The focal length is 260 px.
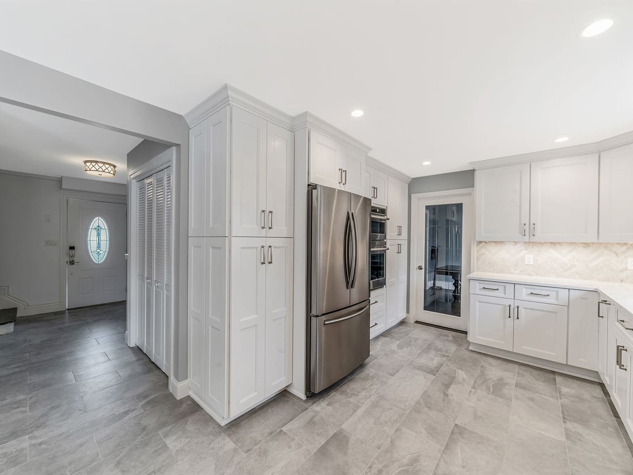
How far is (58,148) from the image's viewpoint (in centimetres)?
339

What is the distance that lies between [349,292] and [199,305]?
1.40m

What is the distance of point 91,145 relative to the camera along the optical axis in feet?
10.7

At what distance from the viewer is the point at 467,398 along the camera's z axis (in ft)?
7.95

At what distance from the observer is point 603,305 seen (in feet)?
8.35

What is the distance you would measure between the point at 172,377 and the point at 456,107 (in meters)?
3.47

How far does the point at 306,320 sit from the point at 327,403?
2.42ft

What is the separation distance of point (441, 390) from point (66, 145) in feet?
17.0

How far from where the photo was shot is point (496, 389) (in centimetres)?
257

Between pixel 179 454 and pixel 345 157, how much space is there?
2843mm

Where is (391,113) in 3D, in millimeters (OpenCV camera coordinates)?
(662, -1096, 2321)

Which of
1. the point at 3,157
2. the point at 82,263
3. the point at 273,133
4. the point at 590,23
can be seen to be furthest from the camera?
the point at 82,263

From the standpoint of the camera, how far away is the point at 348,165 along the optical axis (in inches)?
115

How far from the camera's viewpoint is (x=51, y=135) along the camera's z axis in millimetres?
2960

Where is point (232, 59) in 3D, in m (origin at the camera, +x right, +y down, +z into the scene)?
(-0.52, -1.10, 1.61)

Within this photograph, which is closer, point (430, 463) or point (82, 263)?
point (430, 463)

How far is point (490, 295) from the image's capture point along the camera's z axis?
3.32 metres

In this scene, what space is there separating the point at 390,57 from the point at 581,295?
308cm

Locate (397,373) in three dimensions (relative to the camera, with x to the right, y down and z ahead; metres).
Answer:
(0.87, 1.46, 2.85)

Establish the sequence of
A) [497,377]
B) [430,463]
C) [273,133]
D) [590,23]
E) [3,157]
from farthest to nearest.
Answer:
[3,157], [497,377], [273,133], [430,463], [590,23]

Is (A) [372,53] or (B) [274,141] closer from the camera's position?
(A) [372,53]

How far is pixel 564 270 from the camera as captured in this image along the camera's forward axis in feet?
11.0
